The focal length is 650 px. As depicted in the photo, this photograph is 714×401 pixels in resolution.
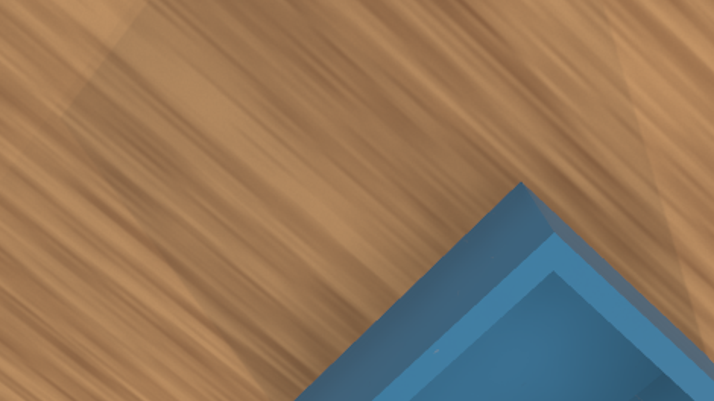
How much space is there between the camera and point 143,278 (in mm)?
252

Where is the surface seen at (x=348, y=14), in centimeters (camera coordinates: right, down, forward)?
(-0.3, -6.3, 21.9)

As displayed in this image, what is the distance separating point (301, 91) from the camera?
0.23 meters

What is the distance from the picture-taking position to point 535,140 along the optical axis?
22.5 centimetres

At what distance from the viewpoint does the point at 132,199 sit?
243 mm

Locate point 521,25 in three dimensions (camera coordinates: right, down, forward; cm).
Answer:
(5.5, -5.8, 21.5)

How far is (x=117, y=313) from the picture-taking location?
257 mm

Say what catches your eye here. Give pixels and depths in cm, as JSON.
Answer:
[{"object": "bin", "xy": [532, 368], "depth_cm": 24.6}]

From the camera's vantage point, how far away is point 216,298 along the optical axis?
25.2 centimetres

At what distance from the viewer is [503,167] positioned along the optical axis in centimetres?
22.8

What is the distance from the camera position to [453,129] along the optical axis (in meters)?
0.23

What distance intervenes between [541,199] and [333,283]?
0.08 metres
